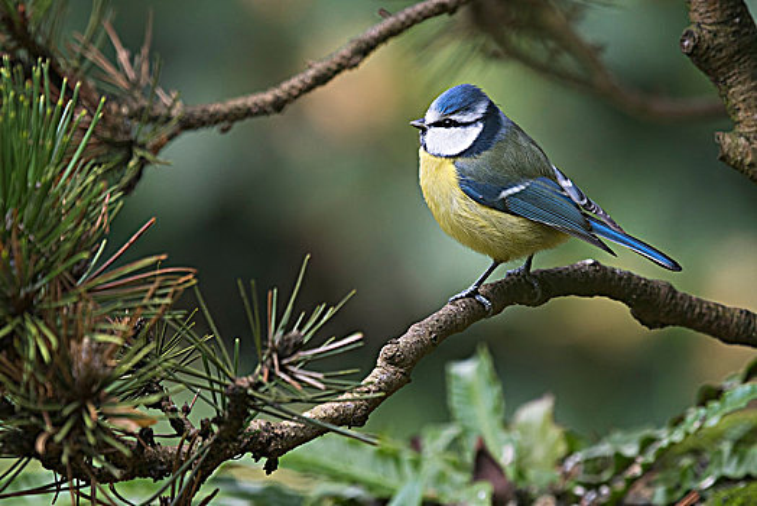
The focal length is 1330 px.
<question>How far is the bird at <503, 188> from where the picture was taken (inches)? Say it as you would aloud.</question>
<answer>Eighteen inches</answer>
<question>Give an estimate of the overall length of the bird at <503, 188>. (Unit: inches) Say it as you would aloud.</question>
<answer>Four inches</answer>
